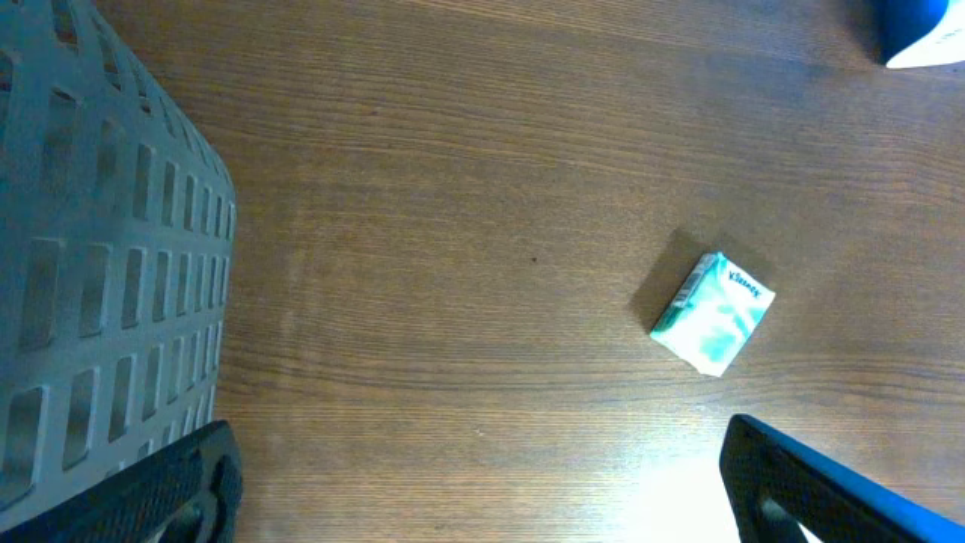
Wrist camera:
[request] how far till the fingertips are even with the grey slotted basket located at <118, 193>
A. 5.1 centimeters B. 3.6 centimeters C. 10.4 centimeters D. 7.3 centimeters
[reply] D.
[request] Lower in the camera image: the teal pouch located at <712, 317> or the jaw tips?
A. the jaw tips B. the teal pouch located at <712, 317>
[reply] A.
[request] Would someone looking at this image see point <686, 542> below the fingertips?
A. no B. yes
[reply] B.
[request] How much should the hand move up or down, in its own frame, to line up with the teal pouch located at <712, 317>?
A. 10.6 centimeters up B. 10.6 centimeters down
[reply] B.
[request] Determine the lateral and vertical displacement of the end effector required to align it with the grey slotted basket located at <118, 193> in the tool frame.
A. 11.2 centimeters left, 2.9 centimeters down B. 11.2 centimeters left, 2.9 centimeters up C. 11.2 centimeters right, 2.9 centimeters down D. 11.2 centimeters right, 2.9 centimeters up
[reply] B.
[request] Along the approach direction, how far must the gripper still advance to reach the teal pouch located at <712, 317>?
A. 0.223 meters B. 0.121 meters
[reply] A.
